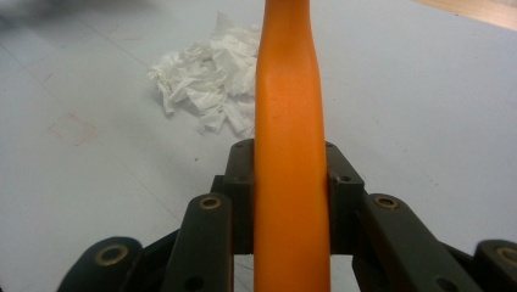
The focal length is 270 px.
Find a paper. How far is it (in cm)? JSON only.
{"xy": [204, 73], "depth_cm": 24.7}
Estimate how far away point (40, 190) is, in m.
0.217
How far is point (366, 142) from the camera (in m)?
0.229
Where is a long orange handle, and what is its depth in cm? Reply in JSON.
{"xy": [292, 247], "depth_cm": 7.4}
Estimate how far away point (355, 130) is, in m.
0.237
